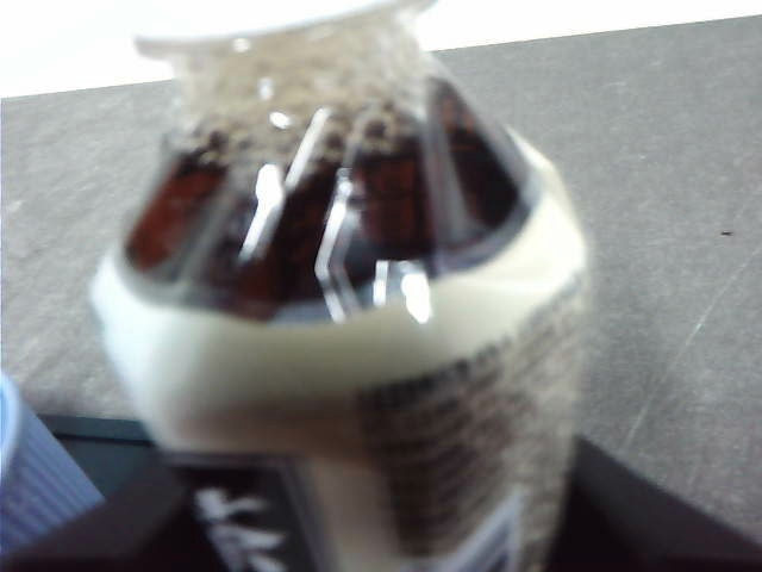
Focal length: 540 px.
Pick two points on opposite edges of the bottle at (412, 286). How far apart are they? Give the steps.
Real size ≈ 30.3 cm
Endpoints: (93, 286), (584, 286)
Size in the image = 584 - 93 = 491 px
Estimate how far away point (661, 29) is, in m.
0.49
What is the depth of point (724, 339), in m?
0.24
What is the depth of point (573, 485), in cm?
8.4
